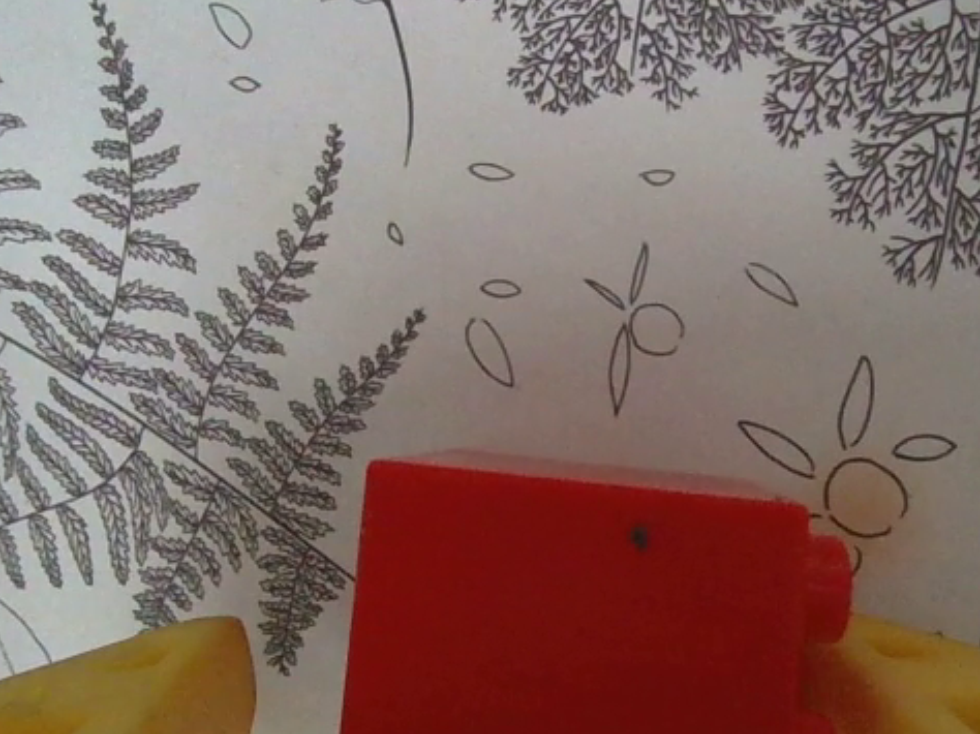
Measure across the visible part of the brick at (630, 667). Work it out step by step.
Real span: about 4.0 cm
Opposite edges: (351, 639), (799, 685)
Span in the image = sqrt((799 - 351)^2 + (685 - 639)^2) = 450 px
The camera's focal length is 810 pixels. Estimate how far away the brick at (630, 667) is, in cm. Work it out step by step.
Distance from the camera = focal length * real span / span in the image = 810 * 4.0 / 450 = 7.2 cm
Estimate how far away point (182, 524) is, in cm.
10.7
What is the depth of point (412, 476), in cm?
7.4
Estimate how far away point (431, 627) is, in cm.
7.3
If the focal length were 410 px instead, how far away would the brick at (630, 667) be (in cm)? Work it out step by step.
Distance from the camera = focal length * real span / span in the image = 410 * 4.0 / 450 = 3.6 cm
